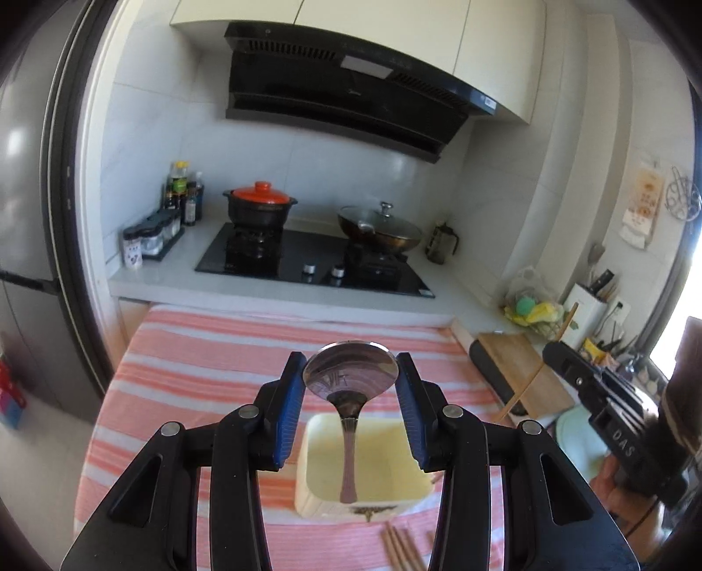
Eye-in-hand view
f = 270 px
### in the picture how much farther away the wooden cutting board @ (521, 374) is than the cream square container @ (316, 488)
A. 0.259 metres
B. 0.486 metres
A

### What's the depth of the spot at (236, 175) in this frame?
A. 1.428 metres
B. 2.072 metres
C. 3.005 metres
D. 0.985 metres
D

### In this picture, how far from the camera is the steel spoon @ (349, 387)?
A. 0.369 metres
B. 0.194 metres
C. 0.053 metres
D. 0.102 metres
D

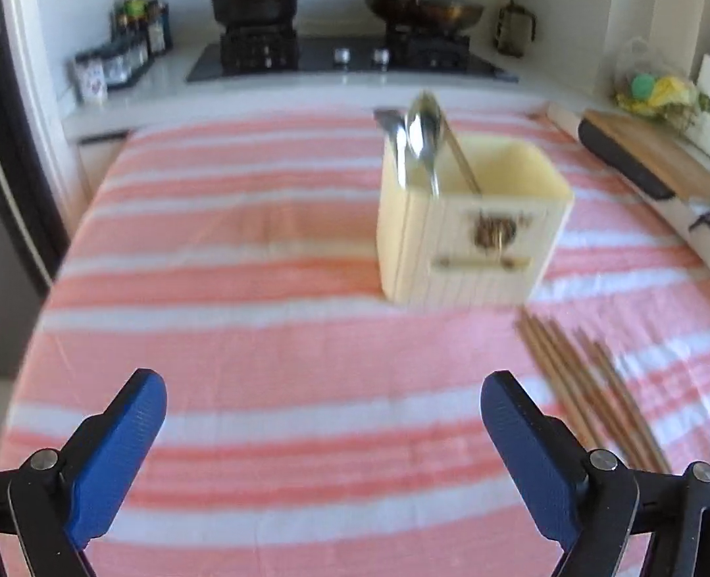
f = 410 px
### in the picture how much farther away the spot at (276, 43) is than the cream utensil holder @ (468, 226)
A. 0.110 metres
B. 0.237 metres
C. 0.507 metres
D. 1.088 metres
C

### What's the depth of the spot at (13, 130) in this frame?
A. 0.087 metres
B. 0.278 metres
C. 0.498 metres
D. 0.155 metres
C

### In this picture, how far from the camera is the pink-and-white striped cloth @ (258, 351)?
A. 0.846 metres
B. 0.530 metres
C. 0.332 metres
D. 1.349 metres
C

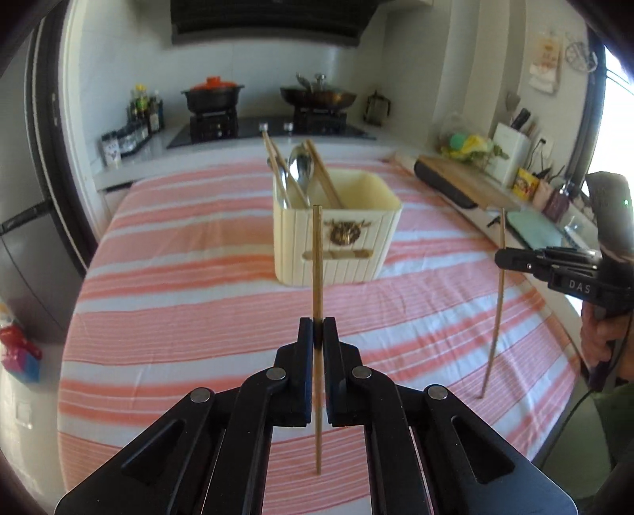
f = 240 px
### in the picture how much farther away the black pot @ (214, 95) is than the cream ribbed utensil holder @ (337, 234)
A. 0.380 metres
B. 0.258 metres
C. 0.118 metres
D. 0.175 metres
A

### What's the depth of the cutting board @ (468, 182) in this frame?
A. 0.064 metres
B. 0.279 metres
C. 0.580 metres
D. 0.134 metres
C

### In this picture, how far from the camera is the table @ (178, 317)?
A. 0.281 metres
B. 0.118 metres
C. 0.182 metres
D. 0.076 metres
A

